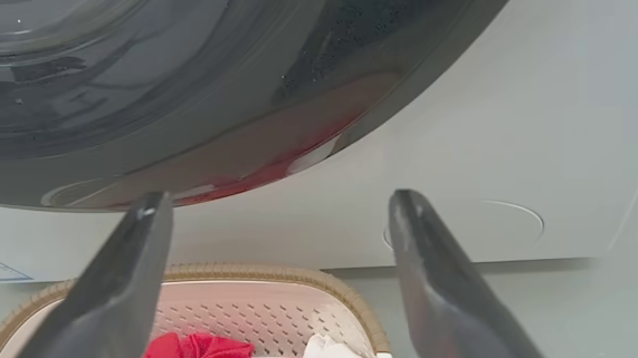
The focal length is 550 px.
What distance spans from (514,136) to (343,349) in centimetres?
17.8

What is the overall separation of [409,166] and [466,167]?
0.119 ft

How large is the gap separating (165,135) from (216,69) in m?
0.05

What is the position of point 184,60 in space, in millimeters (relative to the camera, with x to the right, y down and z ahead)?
(-65, -57, 267)

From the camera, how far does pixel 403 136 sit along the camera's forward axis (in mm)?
336

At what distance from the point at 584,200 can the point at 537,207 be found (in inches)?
1.19

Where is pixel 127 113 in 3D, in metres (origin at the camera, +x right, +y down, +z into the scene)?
(-0.100, -0.034, 0.288)

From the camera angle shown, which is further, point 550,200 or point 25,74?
point 550,200

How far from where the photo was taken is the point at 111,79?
0.919 feet

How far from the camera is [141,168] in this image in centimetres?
31.0

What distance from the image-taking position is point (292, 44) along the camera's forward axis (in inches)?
9.86

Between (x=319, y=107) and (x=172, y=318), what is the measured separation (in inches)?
9.40

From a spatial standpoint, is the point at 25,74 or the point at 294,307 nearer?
the point at 25,74

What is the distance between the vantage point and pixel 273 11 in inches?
9.58

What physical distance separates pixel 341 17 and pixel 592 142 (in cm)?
18.5

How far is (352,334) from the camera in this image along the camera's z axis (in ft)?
1.24

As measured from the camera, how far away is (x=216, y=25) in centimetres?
25.4

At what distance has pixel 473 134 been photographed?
33.1 cm

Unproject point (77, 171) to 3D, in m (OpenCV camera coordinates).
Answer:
(-0.140, -0.004, 0.316)

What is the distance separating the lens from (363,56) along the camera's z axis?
246 millimetres

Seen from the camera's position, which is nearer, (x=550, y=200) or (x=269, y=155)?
(x=269, y=155)
